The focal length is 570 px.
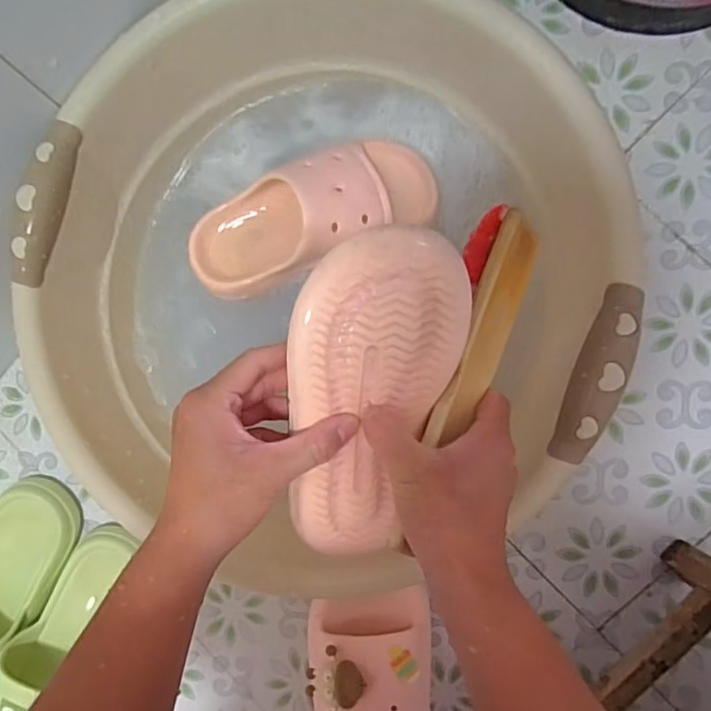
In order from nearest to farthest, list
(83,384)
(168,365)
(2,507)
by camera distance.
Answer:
(83,384) → (168,365) → (2,507)

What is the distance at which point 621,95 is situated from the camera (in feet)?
1.862

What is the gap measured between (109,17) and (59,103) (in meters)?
0.066

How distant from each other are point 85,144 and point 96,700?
1.193ft

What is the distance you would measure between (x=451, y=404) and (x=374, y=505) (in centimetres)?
7.7

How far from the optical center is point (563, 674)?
0.243 meters

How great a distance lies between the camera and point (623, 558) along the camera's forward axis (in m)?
0.536

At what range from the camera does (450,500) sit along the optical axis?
0.281 metres

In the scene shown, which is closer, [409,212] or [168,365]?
[409,212]

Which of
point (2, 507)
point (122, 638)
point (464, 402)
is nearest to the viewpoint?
point (122, 638)

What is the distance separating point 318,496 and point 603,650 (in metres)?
0.385

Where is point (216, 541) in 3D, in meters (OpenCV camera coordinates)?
(-0.072, 0.097, 0.283)

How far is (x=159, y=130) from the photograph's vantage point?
1.524 ft

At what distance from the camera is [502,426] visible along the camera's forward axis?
1.069 feet

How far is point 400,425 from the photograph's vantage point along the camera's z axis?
0.291 meters

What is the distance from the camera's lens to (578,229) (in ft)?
1.349

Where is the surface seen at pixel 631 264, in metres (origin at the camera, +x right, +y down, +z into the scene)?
(0.174, -0.055, 0.383)

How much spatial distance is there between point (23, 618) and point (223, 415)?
43.2 centimetres

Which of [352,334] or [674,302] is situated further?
[674,302]

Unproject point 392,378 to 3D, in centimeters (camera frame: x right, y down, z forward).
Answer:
(2.0, 1.4, 31.6)

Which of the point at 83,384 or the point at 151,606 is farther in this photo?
the point at 83,384

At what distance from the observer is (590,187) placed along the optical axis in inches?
15.42

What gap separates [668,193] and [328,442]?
0.437 meters
